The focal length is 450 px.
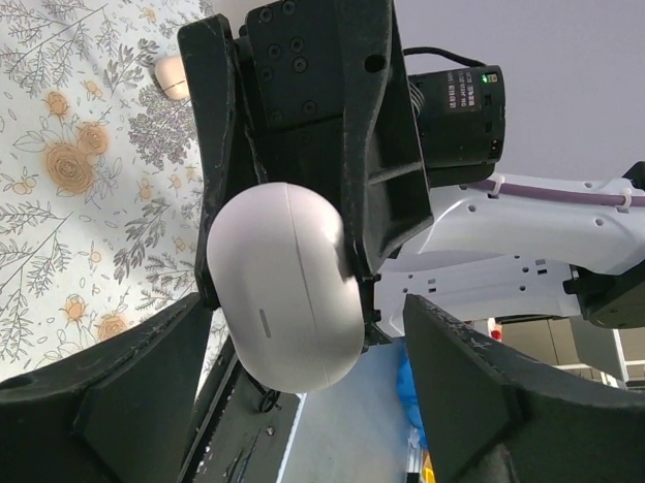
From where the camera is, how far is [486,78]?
0.816 feet

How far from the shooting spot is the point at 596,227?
1.053 feet

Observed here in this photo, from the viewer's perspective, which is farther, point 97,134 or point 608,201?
point 97,134

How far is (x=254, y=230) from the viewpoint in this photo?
4.40 inches

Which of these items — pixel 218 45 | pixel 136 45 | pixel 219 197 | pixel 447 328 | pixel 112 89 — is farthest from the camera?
pixel 136 45

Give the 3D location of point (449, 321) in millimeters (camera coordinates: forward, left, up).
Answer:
(114, -32, -21)

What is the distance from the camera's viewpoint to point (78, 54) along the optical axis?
39.6 cm

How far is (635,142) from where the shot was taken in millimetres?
654

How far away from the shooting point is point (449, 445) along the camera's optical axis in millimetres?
98

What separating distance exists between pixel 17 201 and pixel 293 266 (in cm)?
30.4

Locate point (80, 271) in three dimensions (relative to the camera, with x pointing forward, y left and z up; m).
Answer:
(0.353, 0.197, -0.025)

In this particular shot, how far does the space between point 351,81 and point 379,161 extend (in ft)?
0.11

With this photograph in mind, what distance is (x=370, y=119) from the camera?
0.14m

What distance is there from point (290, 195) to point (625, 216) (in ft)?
1.02

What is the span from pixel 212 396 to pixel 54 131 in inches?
11.42

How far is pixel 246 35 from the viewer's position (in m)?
0.19

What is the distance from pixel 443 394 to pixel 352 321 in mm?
32

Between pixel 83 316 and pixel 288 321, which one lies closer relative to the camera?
pixel 288 321

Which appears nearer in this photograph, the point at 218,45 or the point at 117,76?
the point at 218,45

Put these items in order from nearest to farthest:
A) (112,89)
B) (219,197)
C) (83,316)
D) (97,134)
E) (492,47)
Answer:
(219,197) → (83,316) → (97,134) → (112,89) → (492,47)

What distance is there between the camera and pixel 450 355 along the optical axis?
0.10 m

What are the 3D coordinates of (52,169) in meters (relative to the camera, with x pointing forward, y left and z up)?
(0.351, 0.218, 0.058)

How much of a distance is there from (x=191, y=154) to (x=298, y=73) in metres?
0.35
